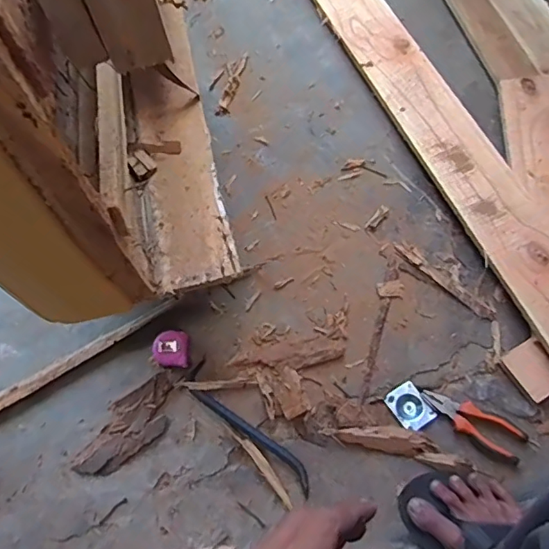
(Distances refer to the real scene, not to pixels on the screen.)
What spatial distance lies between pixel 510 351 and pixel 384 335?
0.657 ft

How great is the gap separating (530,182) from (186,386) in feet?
2.23

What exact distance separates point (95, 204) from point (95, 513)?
486mm

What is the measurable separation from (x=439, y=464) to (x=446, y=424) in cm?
6.1

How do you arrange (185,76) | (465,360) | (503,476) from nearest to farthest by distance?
(503,476)
(465,360)
(185,76)

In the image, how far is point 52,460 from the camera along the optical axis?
2.568 feet

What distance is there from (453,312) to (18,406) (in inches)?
28.39

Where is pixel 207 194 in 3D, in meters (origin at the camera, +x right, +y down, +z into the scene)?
(-0.103, -0.124, 0.786)

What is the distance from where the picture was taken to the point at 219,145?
972 millimetres

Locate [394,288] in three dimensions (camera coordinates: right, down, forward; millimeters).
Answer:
(205, 24, 871)

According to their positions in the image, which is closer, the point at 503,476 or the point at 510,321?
the point at 503,476

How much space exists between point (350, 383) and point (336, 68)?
63.6 cm

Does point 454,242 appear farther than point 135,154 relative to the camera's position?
Yes

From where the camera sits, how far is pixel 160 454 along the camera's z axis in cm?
78.9

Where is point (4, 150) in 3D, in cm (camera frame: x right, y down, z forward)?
(-24.2, -11.1, 45.8)

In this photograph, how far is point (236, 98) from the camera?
1.02 meters

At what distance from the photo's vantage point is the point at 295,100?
39.95 inches

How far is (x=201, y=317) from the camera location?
0.87 meters

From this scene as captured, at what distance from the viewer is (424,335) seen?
0.84 meters

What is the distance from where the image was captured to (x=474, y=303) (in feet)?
2.82

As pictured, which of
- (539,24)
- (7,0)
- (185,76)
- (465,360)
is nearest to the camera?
(7,0)

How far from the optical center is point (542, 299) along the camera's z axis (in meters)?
0.80

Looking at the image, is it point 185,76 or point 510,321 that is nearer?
point 510,321
